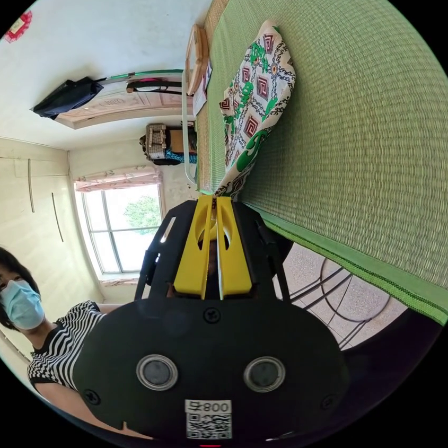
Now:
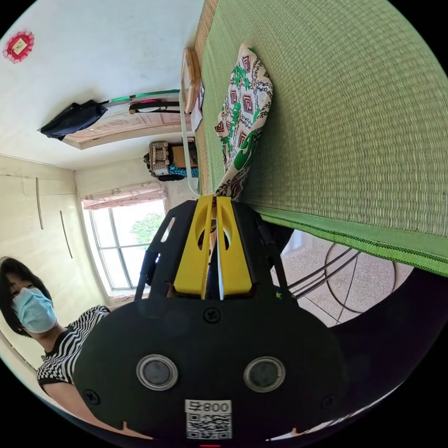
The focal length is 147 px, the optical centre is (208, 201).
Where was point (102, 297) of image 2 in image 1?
[92, 282]
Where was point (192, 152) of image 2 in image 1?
[191, 137]
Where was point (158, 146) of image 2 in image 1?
[156, 129]
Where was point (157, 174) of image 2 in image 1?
[153, 157]
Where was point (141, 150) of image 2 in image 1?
[137, 132]
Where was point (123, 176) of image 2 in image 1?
[117, 158]
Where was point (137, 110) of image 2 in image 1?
[135, 89]
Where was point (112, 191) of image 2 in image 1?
[105, 173]
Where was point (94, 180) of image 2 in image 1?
[87, 161]
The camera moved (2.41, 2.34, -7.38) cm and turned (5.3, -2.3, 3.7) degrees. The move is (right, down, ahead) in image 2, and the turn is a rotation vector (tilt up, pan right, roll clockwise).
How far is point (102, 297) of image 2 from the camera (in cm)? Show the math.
In image 1: (92, 282)
Lens distortion: too large to triangulate
Depth by eye: about 310.9 cm
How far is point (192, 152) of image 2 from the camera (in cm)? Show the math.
In image 1: (191, 137)
Lens distortion: small
Without the rotation = (191, 137) rotated by (-5.3, 2.3, -3.7) degrees = (194, 154)
Shift in x = 194 - 192 = 2 px, too small to triangulate
Depth by eye: about 274.0 cm
